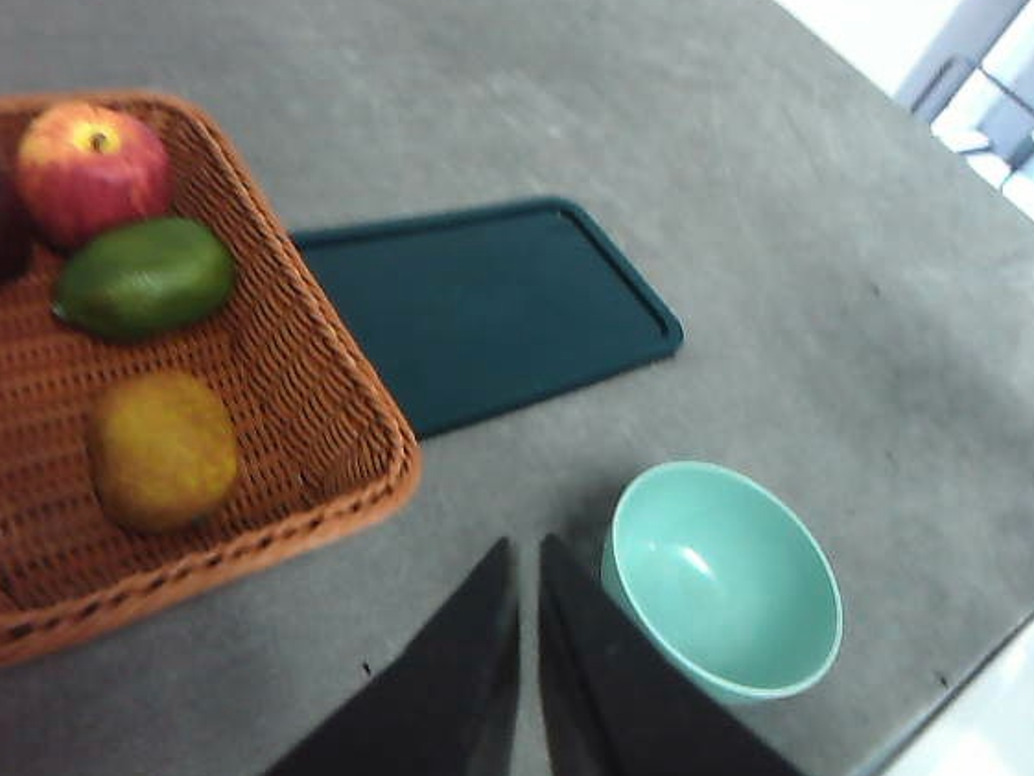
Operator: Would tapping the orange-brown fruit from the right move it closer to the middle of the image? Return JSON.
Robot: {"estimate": "no"}
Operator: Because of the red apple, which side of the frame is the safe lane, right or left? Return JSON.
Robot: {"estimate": "right"}
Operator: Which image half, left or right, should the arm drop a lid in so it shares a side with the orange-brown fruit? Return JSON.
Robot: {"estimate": "left"}
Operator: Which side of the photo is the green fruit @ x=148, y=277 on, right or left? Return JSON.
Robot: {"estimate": "left"}
